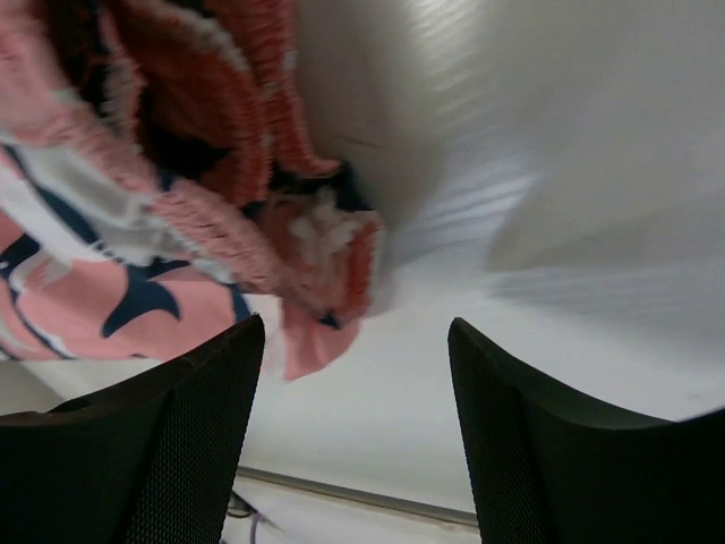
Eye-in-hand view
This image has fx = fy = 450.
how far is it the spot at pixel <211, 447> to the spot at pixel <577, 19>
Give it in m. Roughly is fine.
approx. 0.13 meters
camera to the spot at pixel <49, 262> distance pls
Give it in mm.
approx. 250 millimeters
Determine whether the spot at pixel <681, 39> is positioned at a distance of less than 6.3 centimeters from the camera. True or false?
false
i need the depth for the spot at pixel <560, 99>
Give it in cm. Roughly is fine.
approx. 11 centimeters
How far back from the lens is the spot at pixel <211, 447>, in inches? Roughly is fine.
approx. 4 inches
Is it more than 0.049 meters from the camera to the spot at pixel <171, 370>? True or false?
true
